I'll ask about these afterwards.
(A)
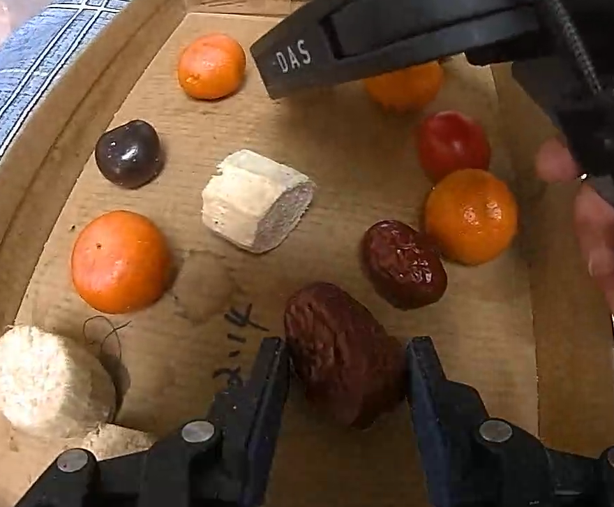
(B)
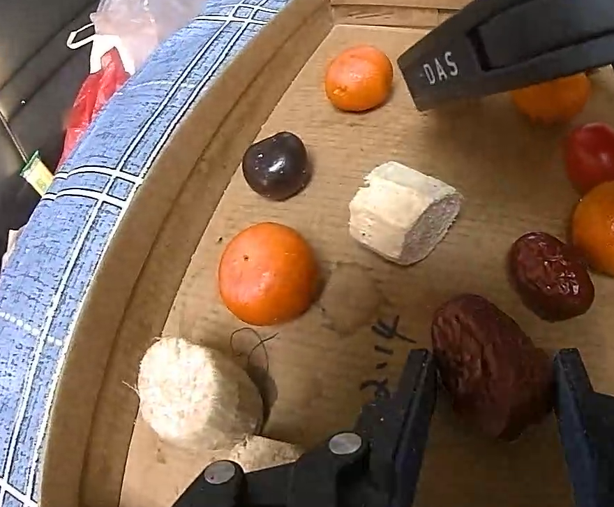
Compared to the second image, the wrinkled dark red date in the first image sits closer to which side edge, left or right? left
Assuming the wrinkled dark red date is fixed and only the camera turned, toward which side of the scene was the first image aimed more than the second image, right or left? right
